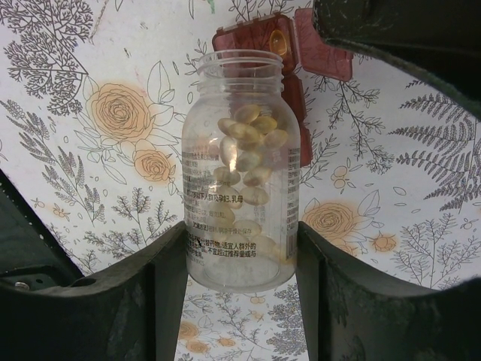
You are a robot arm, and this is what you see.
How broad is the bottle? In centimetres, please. 4.6 centimetres
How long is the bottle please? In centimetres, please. 9.2 centimetres
